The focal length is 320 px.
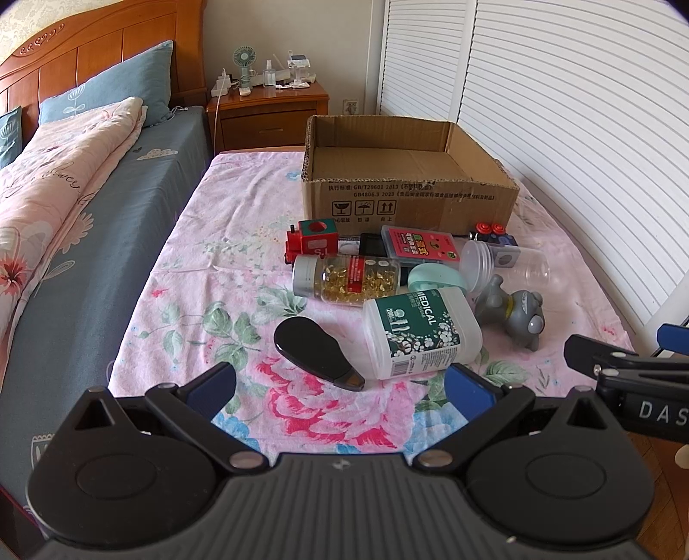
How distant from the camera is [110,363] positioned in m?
0.332

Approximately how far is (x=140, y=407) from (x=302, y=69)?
1.453 meters

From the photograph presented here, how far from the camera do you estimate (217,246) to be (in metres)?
0.345

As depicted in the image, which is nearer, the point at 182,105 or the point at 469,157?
the point at 469,157

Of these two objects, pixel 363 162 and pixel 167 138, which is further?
pixel 167 138

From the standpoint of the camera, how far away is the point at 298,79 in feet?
3.814

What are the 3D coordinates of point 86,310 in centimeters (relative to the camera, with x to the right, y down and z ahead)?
(-38.8, 3.2, 37.6)

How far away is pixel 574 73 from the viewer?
14.73 inches

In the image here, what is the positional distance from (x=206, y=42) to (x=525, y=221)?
147.0 cm

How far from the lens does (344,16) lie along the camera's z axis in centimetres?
110.2

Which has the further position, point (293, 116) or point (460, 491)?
point (293, 116)

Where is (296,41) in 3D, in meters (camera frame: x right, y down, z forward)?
(-0.210, -1.152, 1.155)

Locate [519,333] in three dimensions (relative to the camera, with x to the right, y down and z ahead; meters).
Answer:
(0.159, 0.039, 0.253)

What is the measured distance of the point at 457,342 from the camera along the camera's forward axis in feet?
0.734

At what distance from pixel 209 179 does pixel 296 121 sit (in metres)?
0.820

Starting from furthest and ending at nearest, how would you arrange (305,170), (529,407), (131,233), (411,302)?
(131,233) > (305,170) > (411,302) > (529,407)

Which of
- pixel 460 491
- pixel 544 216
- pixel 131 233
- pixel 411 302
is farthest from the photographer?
pixel 131 233

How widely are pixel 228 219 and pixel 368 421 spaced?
29.9cm

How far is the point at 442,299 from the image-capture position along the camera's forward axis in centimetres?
24.9

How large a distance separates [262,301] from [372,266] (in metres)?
0.109

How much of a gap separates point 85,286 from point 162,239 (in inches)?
9.08

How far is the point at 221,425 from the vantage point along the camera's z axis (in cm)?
21.3

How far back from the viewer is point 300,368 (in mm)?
246
